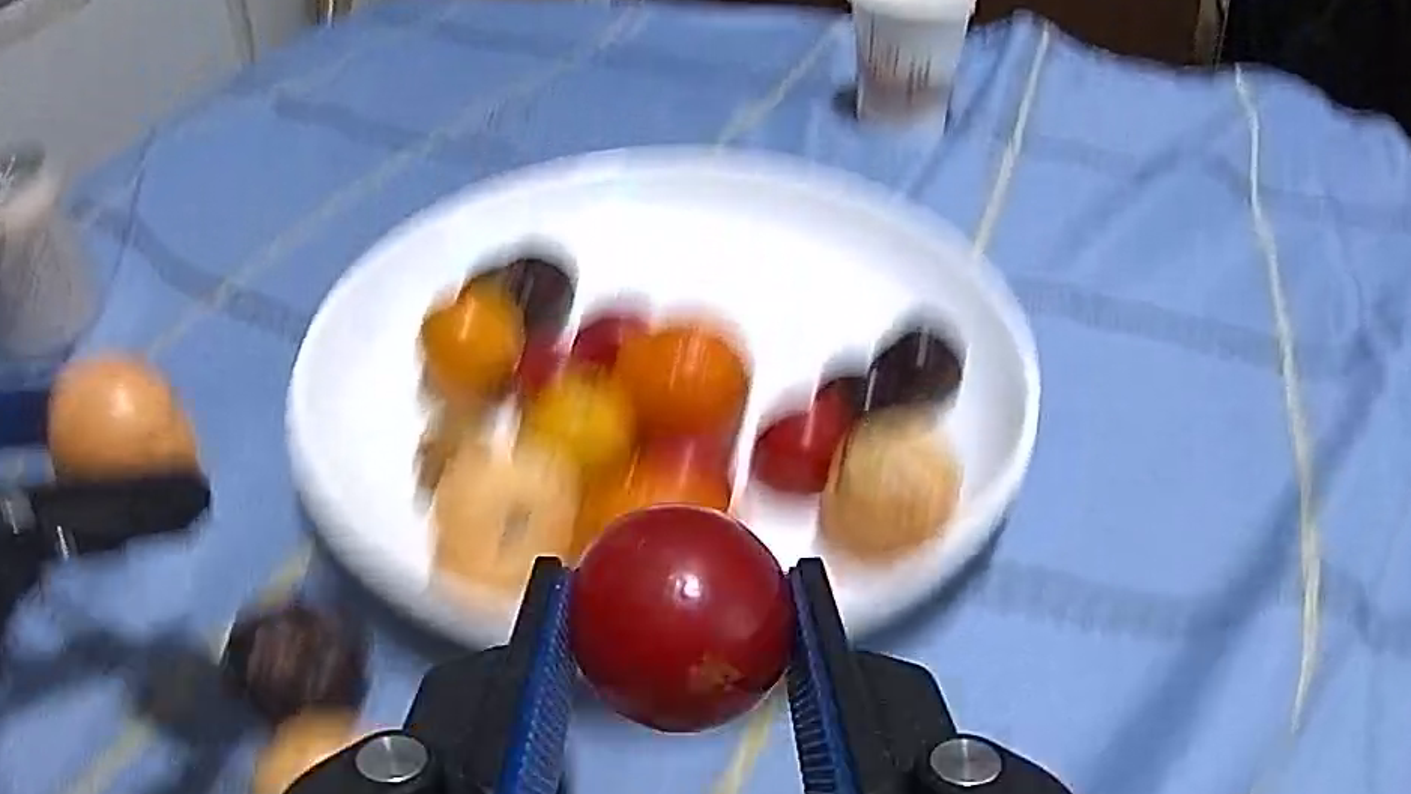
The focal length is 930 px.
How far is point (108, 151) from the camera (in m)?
1.289
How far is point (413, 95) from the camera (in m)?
0.578
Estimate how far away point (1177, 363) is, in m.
0.350
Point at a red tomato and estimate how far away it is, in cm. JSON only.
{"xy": [679, 636], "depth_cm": 10.6}
